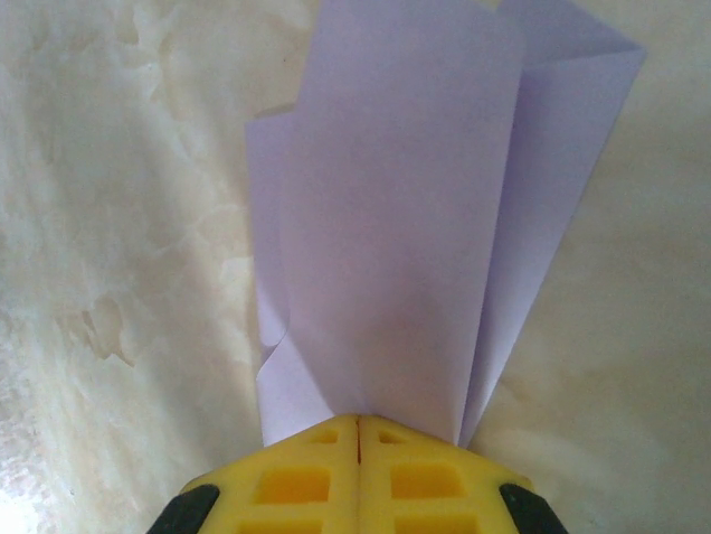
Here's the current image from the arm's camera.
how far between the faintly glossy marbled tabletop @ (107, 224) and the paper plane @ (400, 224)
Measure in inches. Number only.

5.0

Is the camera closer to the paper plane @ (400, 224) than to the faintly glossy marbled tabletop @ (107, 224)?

Yep

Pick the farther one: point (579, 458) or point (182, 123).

point (182, 123)

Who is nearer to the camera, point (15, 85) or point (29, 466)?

point (15, 85)

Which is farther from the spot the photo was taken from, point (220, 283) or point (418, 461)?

point (220, 283)

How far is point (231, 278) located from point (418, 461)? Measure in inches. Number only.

2.7

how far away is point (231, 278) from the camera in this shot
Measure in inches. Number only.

4.6

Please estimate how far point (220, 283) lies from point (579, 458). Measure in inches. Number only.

3.6

